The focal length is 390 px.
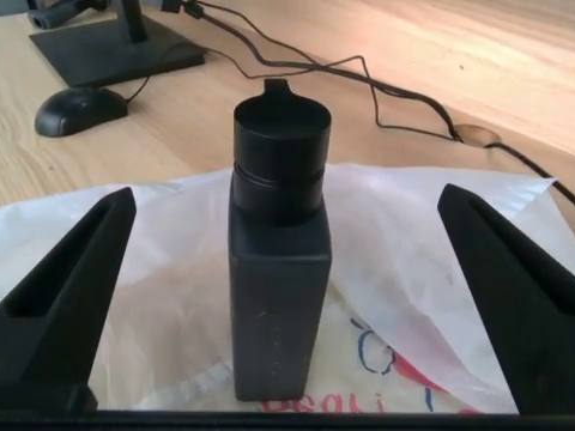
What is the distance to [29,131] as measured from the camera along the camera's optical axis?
1.181ft

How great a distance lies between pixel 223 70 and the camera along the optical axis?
18.82 inches

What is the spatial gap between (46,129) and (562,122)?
1.507 ft

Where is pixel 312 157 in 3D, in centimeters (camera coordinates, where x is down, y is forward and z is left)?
(-1.8, 11.9, -0.7)

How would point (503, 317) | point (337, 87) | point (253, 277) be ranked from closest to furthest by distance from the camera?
point (503, 317) < point (253, 277) < point (337, 87)

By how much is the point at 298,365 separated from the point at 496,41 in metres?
0.335

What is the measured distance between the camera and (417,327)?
0.218m

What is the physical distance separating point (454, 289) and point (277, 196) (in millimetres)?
137

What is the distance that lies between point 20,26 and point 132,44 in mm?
217

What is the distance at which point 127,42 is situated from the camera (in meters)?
0.508

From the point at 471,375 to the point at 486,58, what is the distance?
0.287 m

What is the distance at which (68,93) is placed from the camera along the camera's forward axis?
0.366 meters

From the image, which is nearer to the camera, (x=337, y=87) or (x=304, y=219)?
(x=304, y=219)

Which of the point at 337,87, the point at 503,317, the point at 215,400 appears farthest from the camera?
the point at 337,87

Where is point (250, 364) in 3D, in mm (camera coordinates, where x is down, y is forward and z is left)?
(64, 166, 16)

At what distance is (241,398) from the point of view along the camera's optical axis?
187mm

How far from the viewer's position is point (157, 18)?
596 mm

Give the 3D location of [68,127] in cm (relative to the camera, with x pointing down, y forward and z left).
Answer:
(-8.3, 35.2, 20.6)

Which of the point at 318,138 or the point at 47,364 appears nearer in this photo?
the point at 47,364

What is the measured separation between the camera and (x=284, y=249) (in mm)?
127

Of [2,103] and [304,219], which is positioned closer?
[304,219]

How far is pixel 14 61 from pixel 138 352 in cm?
45.9

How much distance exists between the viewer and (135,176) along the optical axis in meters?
0.319
